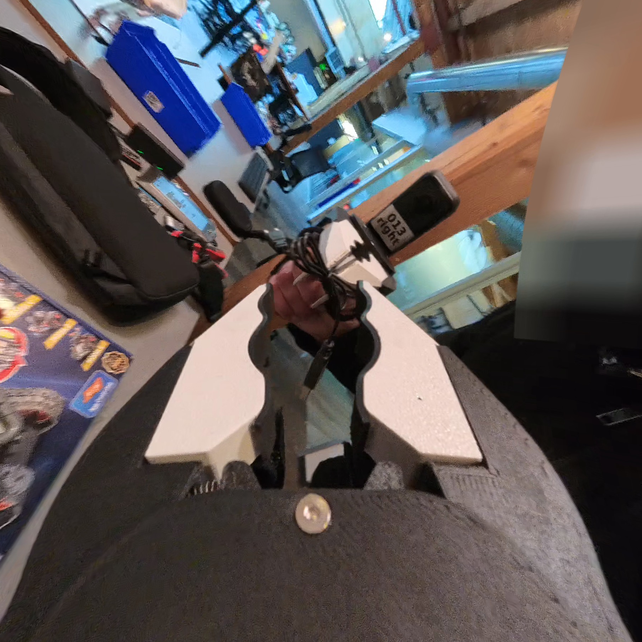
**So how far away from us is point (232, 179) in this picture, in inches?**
44.2 in

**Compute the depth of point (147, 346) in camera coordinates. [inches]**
19.1 in

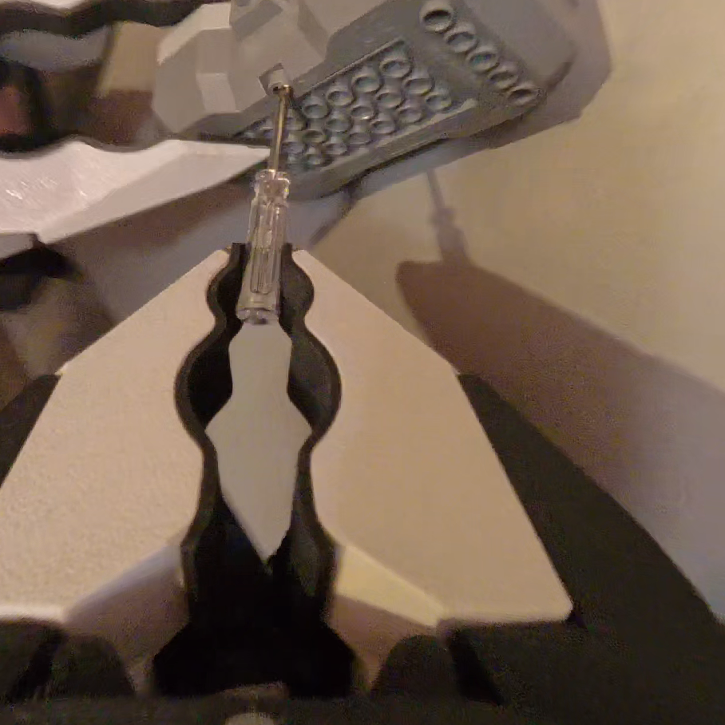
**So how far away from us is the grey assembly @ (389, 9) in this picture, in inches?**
4.6 in

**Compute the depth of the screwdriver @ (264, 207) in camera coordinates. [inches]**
5.1 in

